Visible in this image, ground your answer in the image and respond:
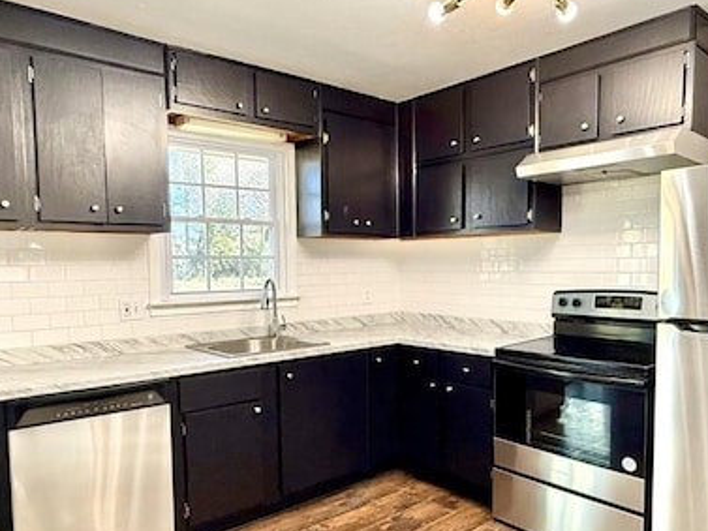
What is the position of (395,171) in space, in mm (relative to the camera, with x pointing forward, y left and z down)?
(3966, -298, -648)

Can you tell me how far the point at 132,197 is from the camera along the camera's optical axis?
2838 mm

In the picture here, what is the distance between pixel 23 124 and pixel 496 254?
2726 millimetres

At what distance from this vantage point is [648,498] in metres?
2.28

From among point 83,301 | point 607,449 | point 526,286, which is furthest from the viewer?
point 526,286

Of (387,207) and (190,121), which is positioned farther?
(387,207)

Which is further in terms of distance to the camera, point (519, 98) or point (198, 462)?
point (519, 98)

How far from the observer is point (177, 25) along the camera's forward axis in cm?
272

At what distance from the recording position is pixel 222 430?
2.79m

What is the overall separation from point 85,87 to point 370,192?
5.88 ft

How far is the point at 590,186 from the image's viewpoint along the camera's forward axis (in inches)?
126

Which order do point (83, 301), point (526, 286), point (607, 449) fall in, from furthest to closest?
1. point (526, 286)
2. point (83, 301)
3. point (607, 449)

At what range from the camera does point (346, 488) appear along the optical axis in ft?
11.0

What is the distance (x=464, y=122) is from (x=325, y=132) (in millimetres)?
873

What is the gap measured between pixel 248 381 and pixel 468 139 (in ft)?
6.43

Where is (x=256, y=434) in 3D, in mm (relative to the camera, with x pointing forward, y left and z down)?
(2907, 506, 891)

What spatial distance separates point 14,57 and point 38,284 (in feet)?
3.42

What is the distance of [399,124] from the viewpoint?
3989 millimetres

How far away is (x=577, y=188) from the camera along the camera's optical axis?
3.28 metres

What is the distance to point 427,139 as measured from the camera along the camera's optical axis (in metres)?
3.80

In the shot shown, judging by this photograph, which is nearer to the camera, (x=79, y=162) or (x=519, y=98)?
(x=79, y=162)

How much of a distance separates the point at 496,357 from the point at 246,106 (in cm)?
194

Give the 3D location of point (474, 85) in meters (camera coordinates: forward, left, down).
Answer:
(3.46, -0.74, -1.09)
